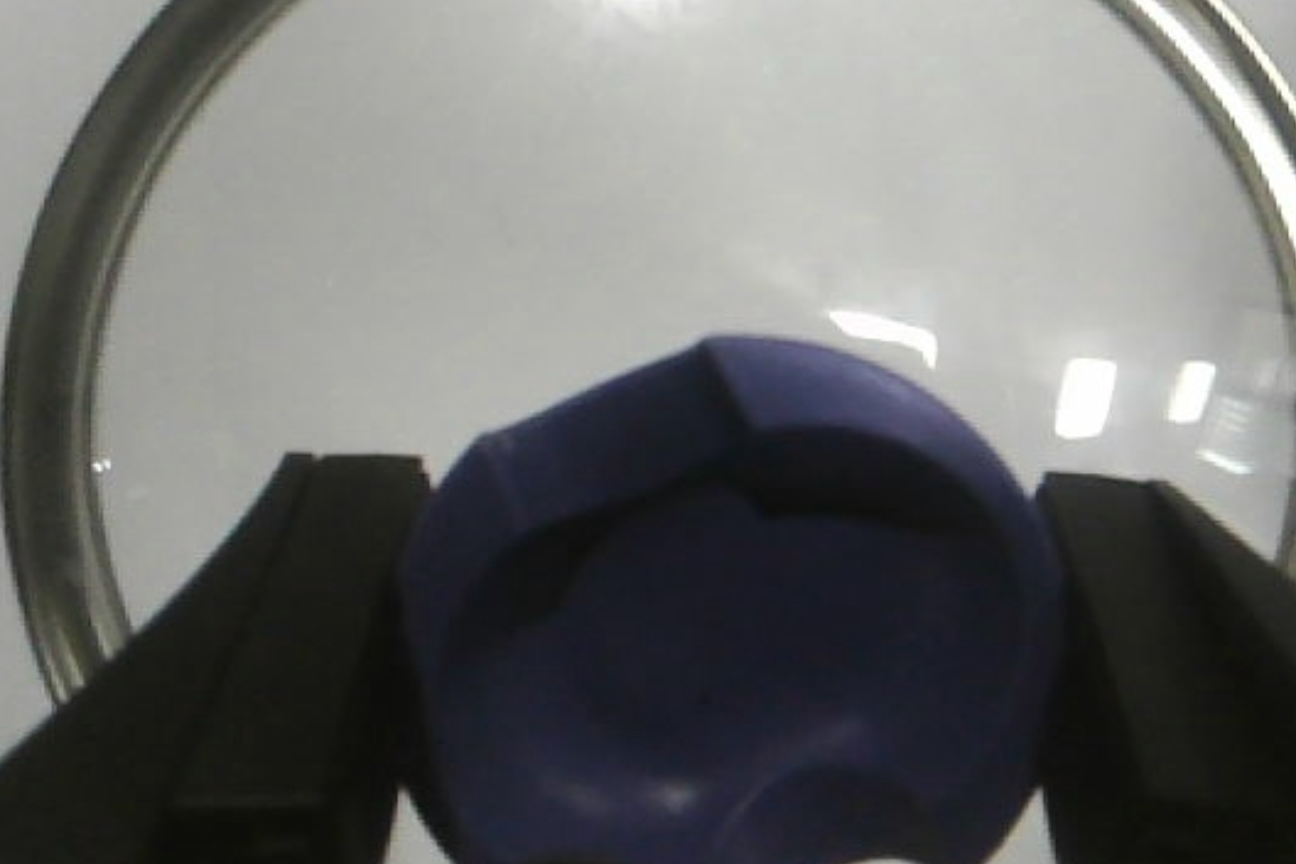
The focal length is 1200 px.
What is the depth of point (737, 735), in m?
0.10
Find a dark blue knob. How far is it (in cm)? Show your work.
Location: (732, 612)
Edges: (406, 629), (1059, 629)
Size in pixels = 1059 − 406 = 653 px
Real size ≈ 5.0 cm
Depth = focal length × real size ÷ size in pixels = 1200 × 5.0 ÷ 653 = 9.2 cm
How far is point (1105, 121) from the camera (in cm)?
28.5
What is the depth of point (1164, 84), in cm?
28.5
